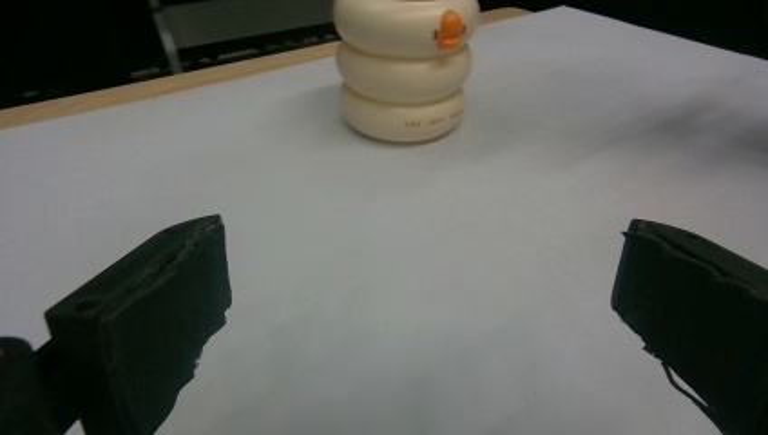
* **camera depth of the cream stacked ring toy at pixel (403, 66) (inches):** 10.3
